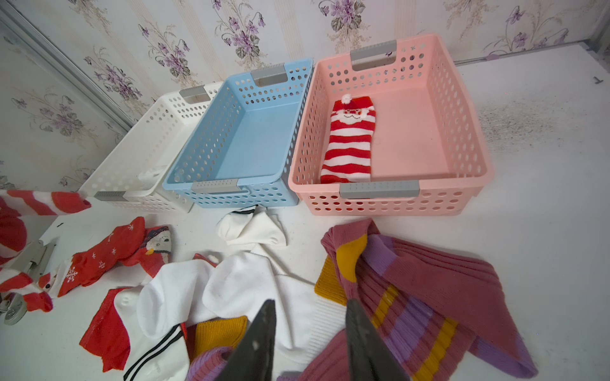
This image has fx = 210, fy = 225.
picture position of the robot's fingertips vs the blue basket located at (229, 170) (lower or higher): lower
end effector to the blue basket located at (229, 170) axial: 34.4 centimetres
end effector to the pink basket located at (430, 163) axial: 23.6 centimetres
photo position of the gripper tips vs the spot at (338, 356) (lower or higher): higher
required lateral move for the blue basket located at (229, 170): left
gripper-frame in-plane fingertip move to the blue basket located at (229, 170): 16.1 centimetres left and 7.4 centimetres down
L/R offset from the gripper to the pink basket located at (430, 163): 18.0 centimetres right
